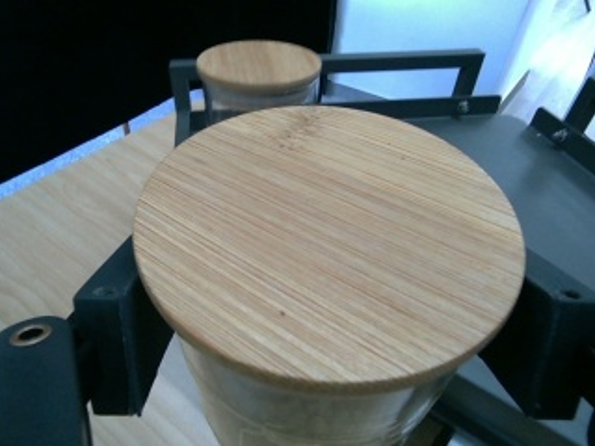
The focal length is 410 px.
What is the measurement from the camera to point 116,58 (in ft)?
3.752

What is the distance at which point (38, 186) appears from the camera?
0.462m

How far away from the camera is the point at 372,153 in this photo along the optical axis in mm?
72

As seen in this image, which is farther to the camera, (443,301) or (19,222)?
(19,222)

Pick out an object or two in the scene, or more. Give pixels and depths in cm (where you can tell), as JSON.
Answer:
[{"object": "pale wooden bench", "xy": [25, 251], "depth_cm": 38.7}, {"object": "glass jar", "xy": [322, 409]}, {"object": "dark tray", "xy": [571, 199], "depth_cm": 28.0}]

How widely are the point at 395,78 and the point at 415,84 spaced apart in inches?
3.61

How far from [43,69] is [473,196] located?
1212 mm

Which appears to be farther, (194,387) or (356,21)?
(356,21)

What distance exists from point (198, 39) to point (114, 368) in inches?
57.77

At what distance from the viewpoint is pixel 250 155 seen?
0.071 m

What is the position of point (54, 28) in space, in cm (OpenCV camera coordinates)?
(-61.1, -48.9, 98.0)

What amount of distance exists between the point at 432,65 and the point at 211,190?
12.52 inches

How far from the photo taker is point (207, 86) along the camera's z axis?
0.676ft

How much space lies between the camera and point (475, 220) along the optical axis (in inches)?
2.43

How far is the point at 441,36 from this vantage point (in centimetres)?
156.1

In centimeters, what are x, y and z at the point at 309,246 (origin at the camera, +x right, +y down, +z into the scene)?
(0.2, 0.3, 5.7)

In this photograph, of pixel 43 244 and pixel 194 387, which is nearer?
pixel 194 387

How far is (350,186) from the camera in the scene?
66 millimetres
